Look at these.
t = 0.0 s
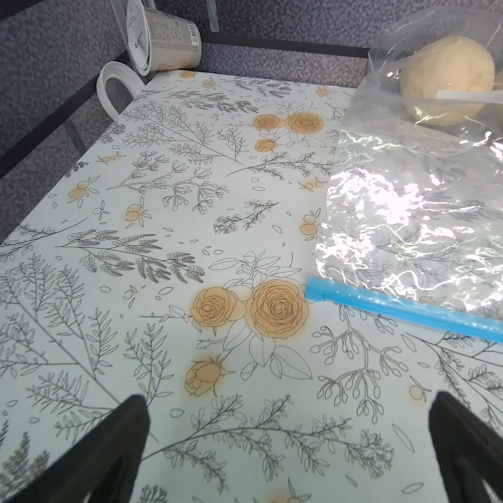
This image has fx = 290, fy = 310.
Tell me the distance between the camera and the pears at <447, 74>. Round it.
Approx. 10 inches
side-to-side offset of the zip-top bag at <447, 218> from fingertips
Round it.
4 inches right
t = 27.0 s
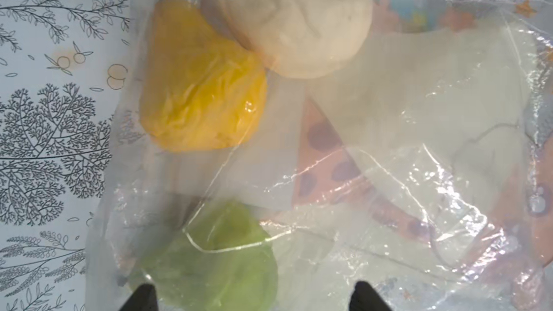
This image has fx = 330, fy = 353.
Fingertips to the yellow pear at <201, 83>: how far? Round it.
Approx. 4 inches
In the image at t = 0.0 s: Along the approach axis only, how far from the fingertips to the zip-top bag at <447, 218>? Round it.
Approx. 4 inches
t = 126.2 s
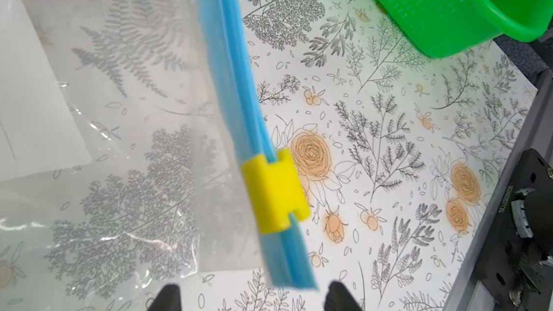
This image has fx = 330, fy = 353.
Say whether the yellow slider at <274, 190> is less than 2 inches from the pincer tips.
Yes
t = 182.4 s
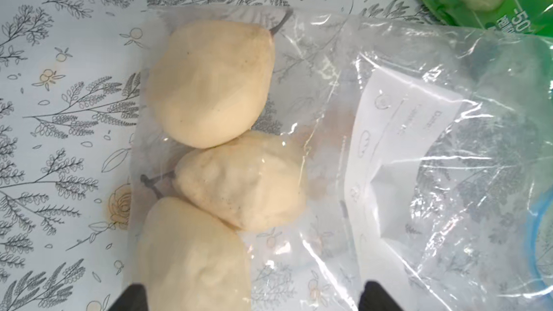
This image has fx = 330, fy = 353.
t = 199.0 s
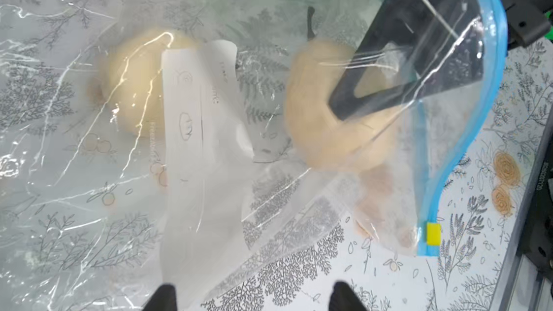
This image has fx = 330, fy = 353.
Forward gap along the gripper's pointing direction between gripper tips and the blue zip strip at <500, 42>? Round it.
Approx. 3 inches
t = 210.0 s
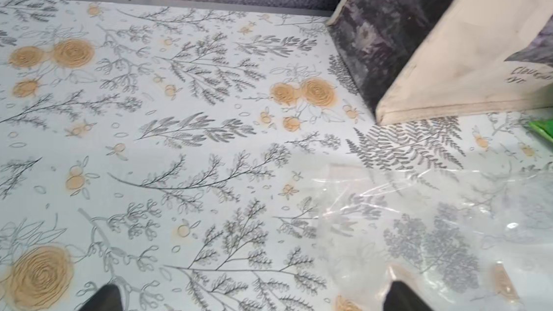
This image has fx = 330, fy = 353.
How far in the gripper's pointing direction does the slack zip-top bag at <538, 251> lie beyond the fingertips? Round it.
Approx. 6 inches
